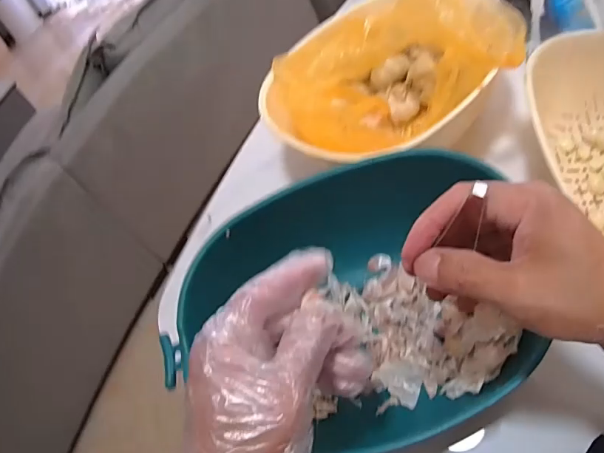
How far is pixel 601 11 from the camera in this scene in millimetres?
463

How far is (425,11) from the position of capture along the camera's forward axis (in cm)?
40.2

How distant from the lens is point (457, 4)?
38.6 centimetres

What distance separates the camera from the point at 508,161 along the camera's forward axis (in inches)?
19.32

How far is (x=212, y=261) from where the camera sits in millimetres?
425

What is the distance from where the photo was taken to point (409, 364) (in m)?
0.391

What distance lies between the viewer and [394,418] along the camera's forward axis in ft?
1.211

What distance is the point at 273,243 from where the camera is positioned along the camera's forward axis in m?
0.437

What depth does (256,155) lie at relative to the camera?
2.009ft
